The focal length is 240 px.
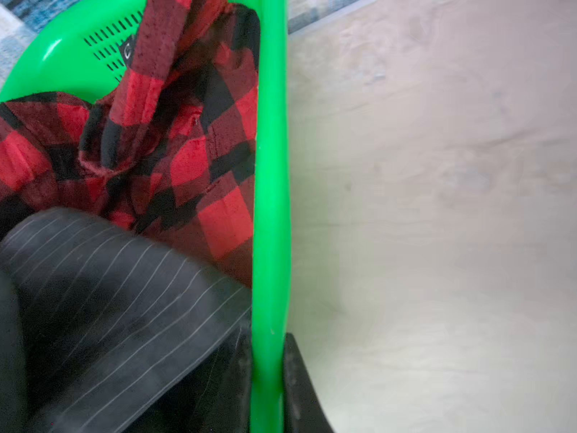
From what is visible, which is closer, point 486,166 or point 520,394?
point 520,394

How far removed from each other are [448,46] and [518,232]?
14.2 centimetres

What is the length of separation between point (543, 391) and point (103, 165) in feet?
1.015

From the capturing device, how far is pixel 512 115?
0.587 feet

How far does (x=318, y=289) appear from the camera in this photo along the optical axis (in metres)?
0.181

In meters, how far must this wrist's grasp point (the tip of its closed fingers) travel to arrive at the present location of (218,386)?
0.072

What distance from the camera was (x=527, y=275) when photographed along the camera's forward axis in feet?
0.507

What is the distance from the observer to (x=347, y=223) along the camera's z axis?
18.8 cm

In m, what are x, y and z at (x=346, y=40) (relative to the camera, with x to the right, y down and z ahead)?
(0.053, -0.153, 0.231)

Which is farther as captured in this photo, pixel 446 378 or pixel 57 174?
pixel 57 174

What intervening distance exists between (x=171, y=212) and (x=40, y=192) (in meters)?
0.111

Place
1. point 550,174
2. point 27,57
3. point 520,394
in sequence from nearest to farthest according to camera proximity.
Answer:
1. point 520,394
2. point 550,174
3. point 27,57

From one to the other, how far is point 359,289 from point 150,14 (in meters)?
0.208

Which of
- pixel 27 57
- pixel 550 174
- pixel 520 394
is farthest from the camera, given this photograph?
pixel 27 57

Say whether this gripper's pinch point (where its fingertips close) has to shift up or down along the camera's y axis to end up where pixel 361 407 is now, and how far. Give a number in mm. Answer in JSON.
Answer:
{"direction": "down", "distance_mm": 62}

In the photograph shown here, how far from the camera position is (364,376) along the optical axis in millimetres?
161

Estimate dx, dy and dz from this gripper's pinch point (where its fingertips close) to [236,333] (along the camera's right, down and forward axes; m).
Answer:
(-0.017, 0.006, 0.028)

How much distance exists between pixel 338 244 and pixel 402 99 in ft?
0.395

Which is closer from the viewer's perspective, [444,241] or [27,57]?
[444,241]

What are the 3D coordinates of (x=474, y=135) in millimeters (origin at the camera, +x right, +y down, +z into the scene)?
(128, -53, 182)

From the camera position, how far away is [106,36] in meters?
0.197

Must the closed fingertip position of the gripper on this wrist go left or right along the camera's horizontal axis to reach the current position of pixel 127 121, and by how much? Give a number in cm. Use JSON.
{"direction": "left", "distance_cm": 9.6}

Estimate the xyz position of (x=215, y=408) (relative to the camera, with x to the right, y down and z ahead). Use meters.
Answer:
(-0.019, 0.046, 0.061)

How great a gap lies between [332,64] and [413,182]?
0.416 ft

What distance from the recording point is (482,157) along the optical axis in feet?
0.580

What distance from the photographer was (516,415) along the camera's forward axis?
14.1 centimetres

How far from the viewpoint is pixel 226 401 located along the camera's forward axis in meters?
0.063
